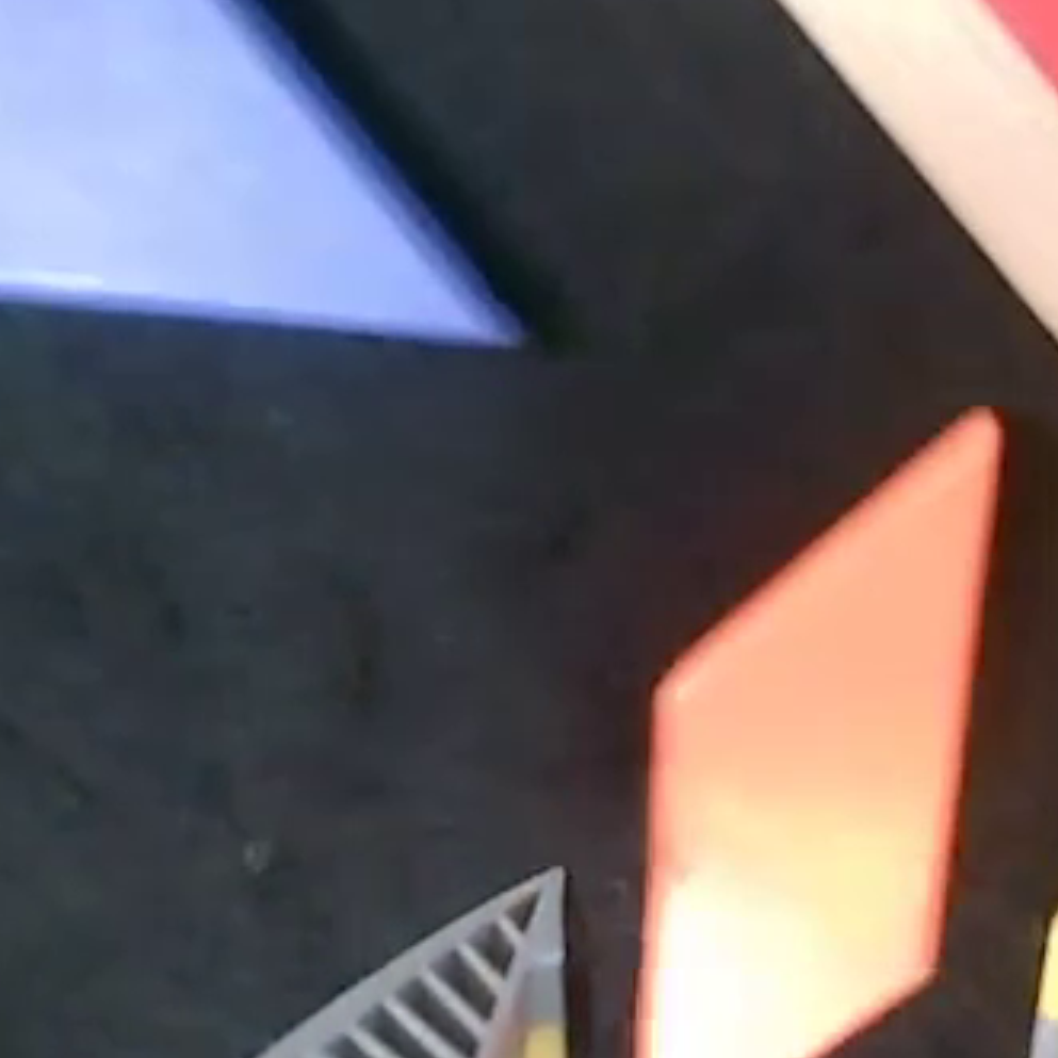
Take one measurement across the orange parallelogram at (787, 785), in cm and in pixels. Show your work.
True span ≈ 2.7 cm
Edges: (650, 768), (958, 808)
Span in pixels = √((958 − 650)² + (808 − 768)²) = 311 px
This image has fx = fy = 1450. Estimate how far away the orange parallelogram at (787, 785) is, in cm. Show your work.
Distance = focal length × true span ÷ span in pixels = 1450 × 2.7 ÷ 311 = 12.6 cm
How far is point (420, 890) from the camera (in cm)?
13.9
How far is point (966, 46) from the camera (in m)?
0.112
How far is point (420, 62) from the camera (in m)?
0.119
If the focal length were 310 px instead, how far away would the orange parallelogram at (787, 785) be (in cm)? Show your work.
Distance = focal length × true span ÷ span in pixels = 310 × 2.7 ÷ 311 = 2.7 cm
